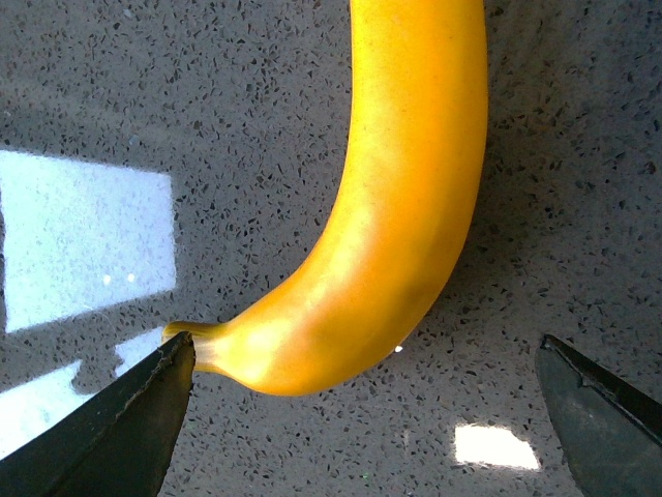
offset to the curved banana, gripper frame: 4 mm to the right, 14 mm up and 14 mm forward
